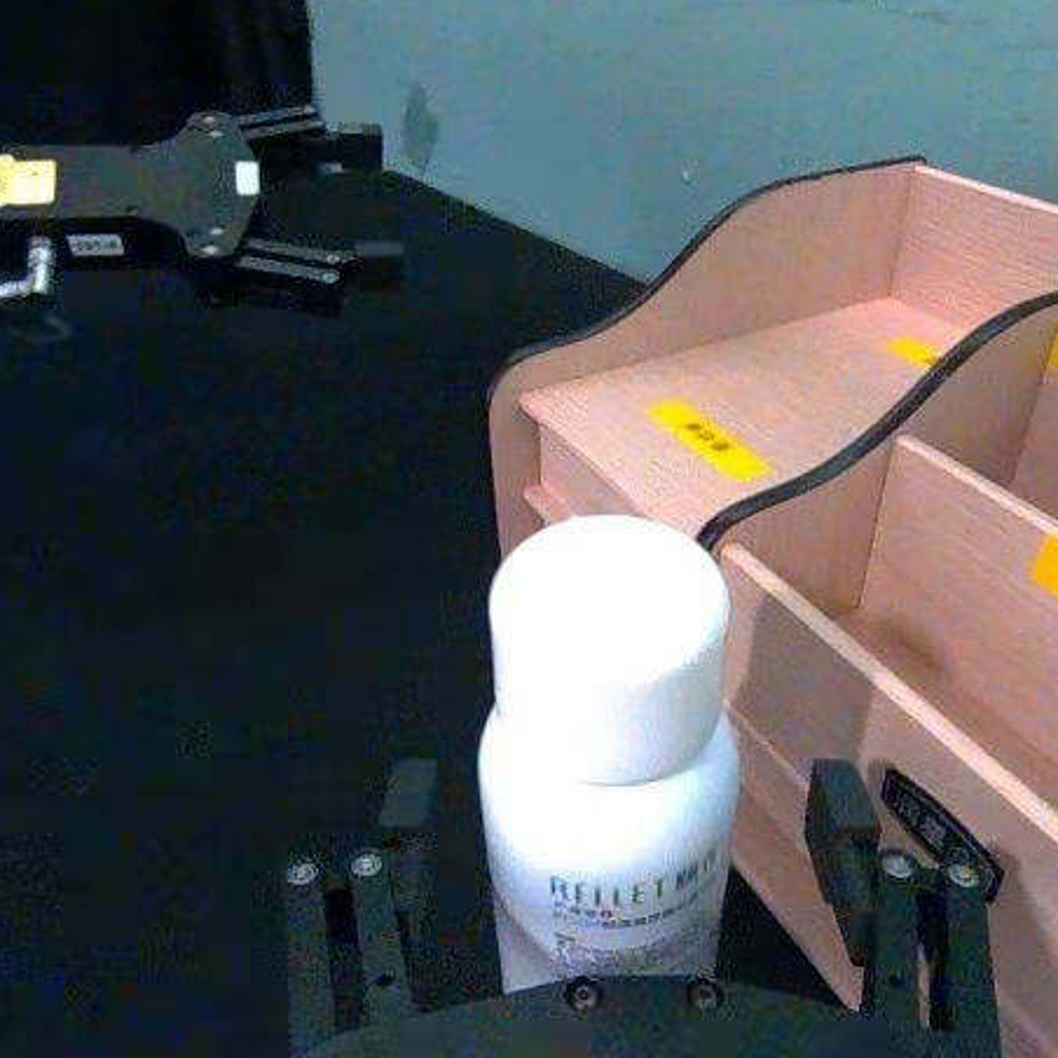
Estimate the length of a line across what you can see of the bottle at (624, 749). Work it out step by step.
Real span ≈ 4.1 cm
Edges: (481, 757), (733, 743)
Span in the image = √((733 − 481)² + (757 − 743)²) = 252 px
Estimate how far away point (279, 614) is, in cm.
34.7
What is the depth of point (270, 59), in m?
0.884
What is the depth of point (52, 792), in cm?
28.0
